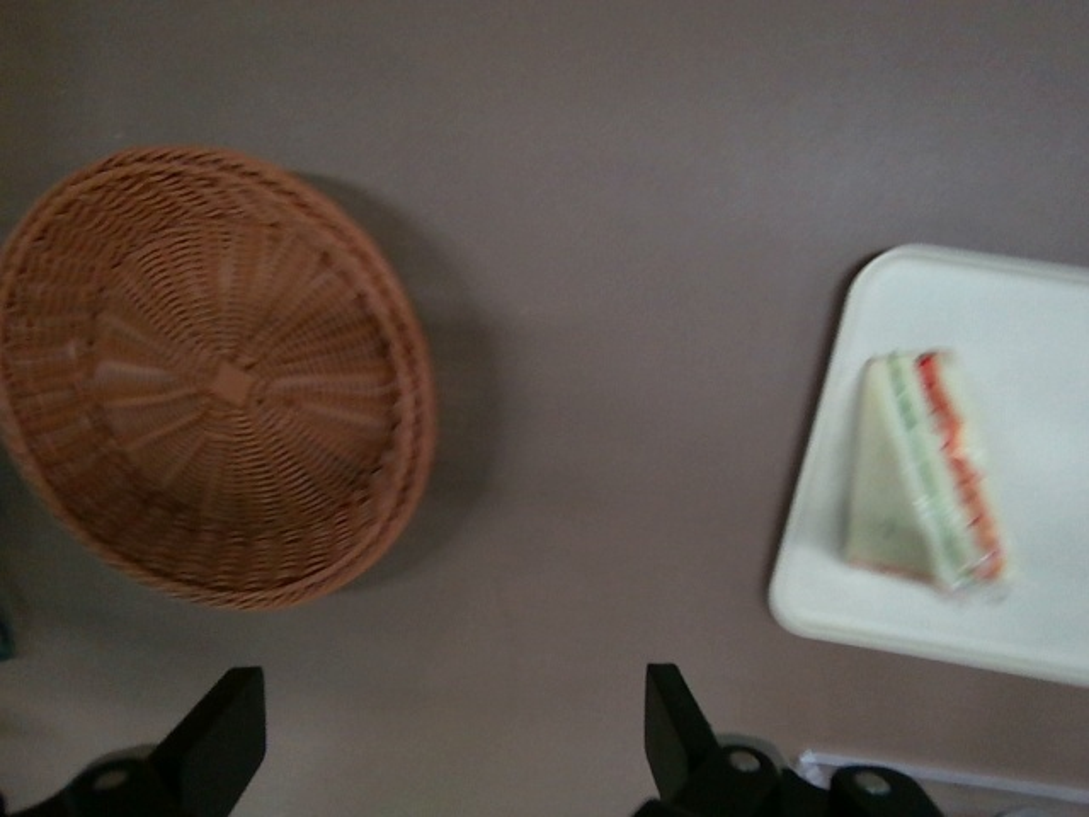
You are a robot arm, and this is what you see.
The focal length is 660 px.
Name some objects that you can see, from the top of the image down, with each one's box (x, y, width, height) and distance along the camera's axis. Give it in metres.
- brown wicker basket: [0, 148, 436, 460]; 0.444 m
- white tray: [771, 245, 318, 441]; 0.401 m
- sandwich: [844, 351, 165, 240]; 0.406 m

